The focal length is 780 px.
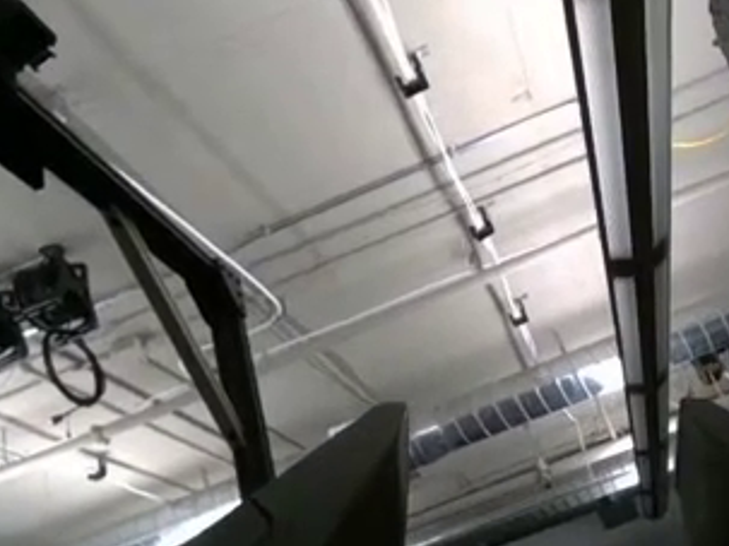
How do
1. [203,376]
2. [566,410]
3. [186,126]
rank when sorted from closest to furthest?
[203,376] → [186,126] → [566,410]

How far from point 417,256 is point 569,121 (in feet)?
2.933

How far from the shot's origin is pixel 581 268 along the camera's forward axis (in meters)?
3.756

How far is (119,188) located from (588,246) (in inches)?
120.52

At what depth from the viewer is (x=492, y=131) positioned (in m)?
2.845

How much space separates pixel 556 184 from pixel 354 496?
3.232m

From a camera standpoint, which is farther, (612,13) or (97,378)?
(97,378)

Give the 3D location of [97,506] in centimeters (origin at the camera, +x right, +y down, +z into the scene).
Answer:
(-146.6, 130.3, 449.4)

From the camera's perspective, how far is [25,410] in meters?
3.620

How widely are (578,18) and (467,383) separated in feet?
10.609

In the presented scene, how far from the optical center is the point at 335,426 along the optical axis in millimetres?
4601

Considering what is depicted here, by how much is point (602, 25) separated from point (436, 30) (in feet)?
3.418

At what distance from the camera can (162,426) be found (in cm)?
403.5

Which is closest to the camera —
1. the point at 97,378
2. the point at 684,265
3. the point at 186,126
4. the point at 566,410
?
the point at 186,126

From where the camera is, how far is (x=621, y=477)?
5246 millimetres

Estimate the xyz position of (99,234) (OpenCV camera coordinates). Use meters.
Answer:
(-0.930, -0.134, 2.928)

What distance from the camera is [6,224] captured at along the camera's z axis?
279.4cm

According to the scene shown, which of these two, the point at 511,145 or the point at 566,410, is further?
the point at 566,410

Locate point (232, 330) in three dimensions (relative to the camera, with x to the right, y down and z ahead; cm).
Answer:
(-16.0, 7.3, 99.6)

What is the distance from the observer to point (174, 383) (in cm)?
382.1

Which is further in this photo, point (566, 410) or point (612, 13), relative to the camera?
point (566, 410)

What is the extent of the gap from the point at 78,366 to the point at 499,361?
2215 millimetres

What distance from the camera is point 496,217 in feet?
10.836
